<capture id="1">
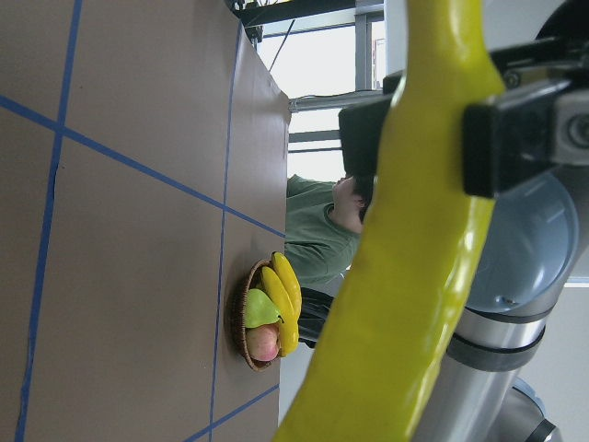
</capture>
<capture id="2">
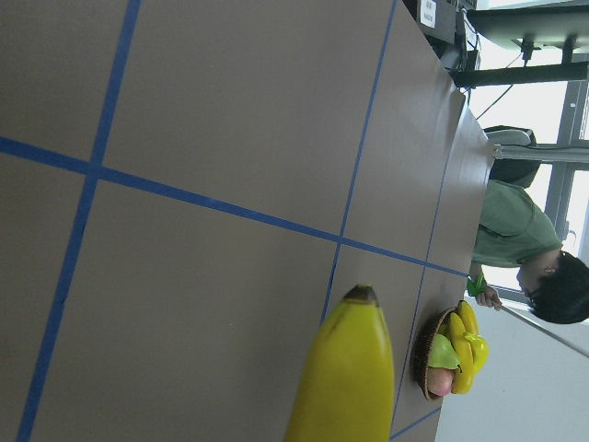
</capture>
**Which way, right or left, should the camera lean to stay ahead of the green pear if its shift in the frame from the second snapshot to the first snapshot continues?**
left

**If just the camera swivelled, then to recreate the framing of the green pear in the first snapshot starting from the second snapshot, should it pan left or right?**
right

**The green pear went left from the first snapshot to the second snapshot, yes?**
no

